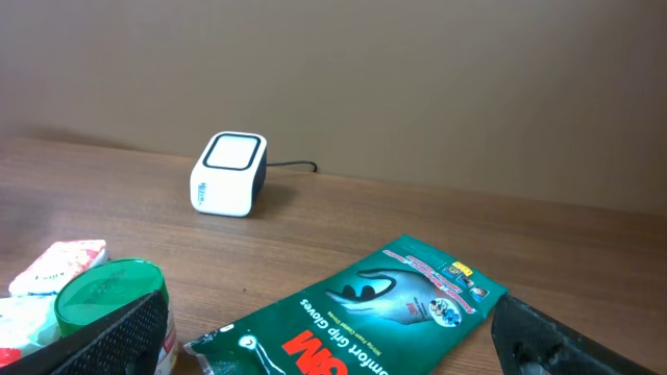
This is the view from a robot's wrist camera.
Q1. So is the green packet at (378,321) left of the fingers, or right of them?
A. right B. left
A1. A

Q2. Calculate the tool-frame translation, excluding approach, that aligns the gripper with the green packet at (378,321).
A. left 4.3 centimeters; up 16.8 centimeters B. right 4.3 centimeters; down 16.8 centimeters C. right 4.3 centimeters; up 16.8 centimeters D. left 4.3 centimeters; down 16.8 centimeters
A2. B

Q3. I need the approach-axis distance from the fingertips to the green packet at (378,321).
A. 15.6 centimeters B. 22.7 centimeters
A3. A

